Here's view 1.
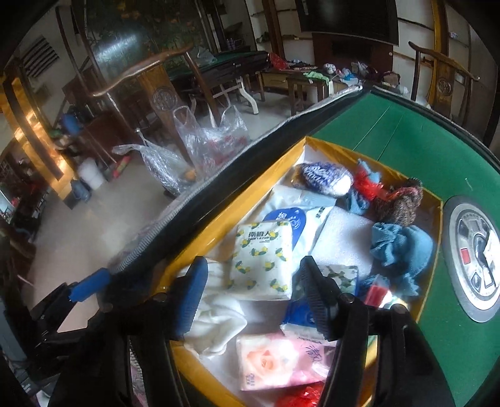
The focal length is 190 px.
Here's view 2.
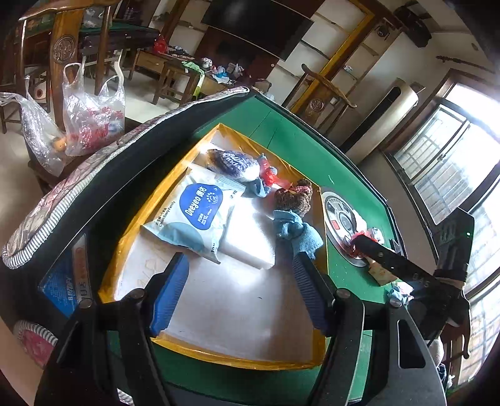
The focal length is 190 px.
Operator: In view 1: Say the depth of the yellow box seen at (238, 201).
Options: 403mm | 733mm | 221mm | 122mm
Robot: 221mm
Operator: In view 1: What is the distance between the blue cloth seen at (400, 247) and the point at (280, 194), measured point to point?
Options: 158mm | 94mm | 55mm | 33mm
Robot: 158mm
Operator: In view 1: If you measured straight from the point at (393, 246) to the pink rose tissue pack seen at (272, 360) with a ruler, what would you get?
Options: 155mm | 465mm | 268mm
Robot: 155mm
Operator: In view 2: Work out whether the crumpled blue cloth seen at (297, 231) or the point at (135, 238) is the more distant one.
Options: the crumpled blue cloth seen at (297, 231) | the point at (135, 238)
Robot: the crumpled blue cloth seen at (297, 231)
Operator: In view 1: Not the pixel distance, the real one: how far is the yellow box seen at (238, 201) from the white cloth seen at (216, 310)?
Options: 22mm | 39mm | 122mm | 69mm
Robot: 122mm
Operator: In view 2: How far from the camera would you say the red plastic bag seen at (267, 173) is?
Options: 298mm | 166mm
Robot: 298mm
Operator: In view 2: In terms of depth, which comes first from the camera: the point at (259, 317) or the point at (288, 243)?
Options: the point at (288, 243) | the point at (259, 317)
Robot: the point at (259, 317)
